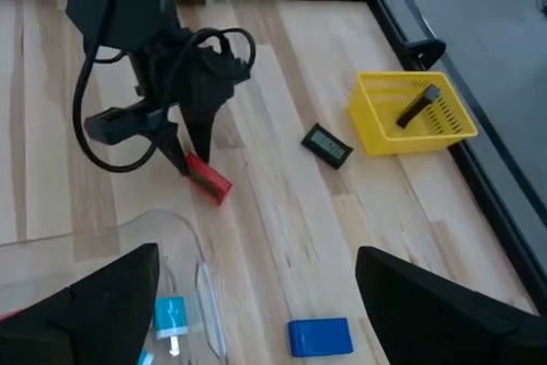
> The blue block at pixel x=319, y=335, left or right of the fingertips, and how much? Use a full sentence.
Taken left-right from the claw, the blue block at pixel x=319, y=335 is located 3.4 inches to the right.
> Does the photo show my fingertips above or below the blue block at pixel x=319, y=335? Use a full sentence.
The fingertips appear above the blue block at pixel x=319, y=335 in the photo.
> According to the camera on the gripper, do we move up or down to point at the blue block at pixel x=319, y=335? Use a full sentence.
For pointing at the blue block at pixel x=319, y=335, the required shift in the wrist image is down.
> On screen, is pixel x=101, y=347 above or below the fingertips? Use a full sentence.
Pixel x=101, y=347 appears below the fingertips in the image.
